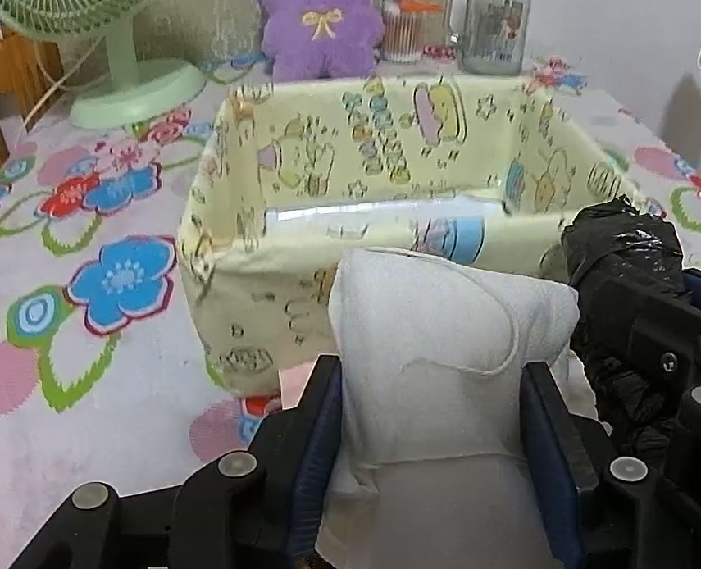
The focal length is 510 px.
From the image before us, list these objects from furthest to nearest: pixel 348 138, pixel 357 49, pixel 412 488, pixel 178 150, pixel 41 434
pixel 357 49 → pixel 178 150 → pixel 348 138 → pixel 41 434 → pixel 412 488

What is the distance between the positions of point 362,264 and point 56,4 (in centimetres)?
44.0

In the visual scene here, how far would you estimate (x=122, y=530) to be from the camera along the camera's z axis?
0.232 ft

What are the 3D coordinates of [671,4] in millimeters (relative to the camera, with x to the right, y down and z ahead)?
(513, -456, 605)

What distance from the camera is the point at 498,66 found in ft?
1.75

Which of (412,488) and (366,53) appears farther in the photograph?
(366,53)

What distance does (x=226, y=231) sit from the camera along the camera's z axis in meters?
0.22

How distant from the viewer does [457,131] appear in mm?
304

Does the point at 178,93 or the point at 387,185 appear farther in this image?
the point at 178,93

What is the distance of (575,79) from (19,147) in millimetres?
680

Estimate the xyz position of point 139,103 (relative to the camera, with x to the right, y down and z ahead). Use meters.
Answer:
(-0.232, -0.185, 0.484)

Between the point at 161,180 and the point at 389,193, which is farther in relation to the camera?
the point at 161,180

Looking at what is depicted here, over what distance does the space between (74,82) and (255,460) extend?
0.71m

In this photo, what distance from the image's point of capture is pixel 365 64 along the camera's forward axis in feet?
1.73

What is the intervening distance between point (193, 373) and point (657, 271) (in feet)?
0.73

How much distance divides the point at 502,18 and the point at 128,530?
58.1cm

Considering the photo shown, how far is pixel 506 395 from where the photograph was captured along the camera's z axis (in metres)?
0.10

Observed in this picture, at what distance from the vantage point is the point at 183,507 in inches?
2.75

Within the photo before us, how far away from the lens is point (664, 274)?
4.88 inches

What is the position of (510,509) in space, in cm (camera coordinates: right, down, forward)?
(2.9, 4.4, 8.7)

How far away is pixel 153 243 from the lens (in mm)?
338

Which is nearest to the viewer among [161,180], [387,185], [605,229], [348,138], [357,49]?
[605,229]

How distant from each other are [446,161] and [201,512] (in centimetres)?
28.6
